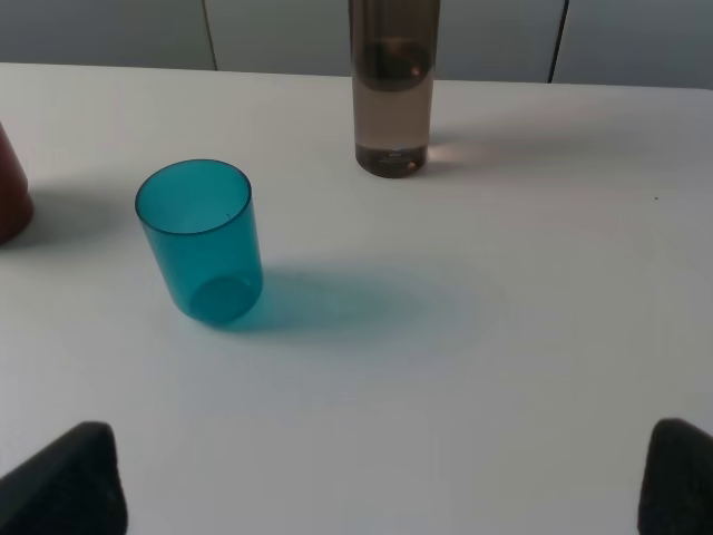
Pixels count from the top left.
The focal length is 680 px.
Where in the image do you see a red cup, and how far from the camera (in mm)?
(9, 190), 502 mm
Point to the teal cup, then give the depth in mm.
(202, 241), 396 mm
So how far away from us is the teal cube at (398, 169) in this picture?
I don't see a teal cube.
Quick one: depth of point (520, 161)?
approx. 591 mm
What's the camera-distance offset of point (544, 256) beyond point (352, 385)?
approx. 79 mm
